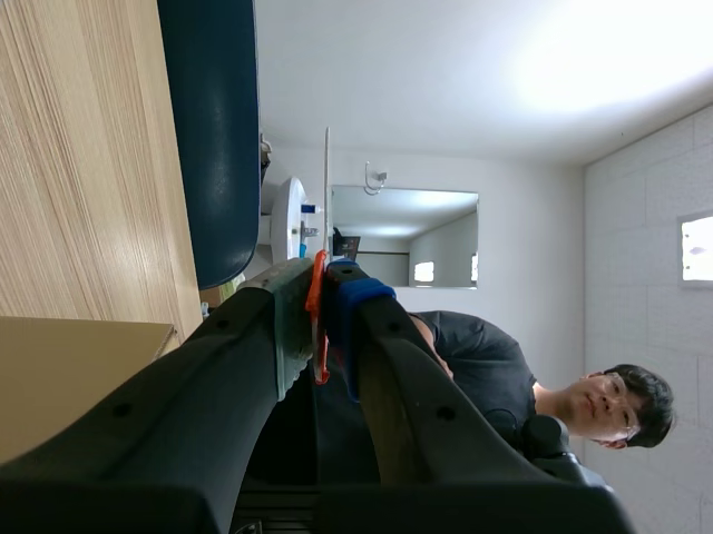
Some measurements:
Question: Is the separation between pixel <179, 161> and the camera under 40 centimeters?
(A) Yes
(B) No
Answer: (B) No

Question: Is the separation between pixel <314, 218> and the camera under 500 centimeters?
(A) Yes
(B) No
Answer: (A) Yes

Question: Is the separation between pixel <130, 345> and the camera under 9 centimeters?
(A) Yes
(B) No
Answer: (B) No

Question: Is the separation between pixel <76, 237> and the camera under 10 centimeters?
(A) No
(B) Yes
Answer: (A) No

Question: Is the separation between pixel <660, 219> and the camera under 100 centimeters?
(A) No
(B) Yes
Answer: (A) No

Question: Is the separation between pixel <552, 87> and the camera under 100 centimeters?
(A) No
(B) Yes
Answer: (A) No

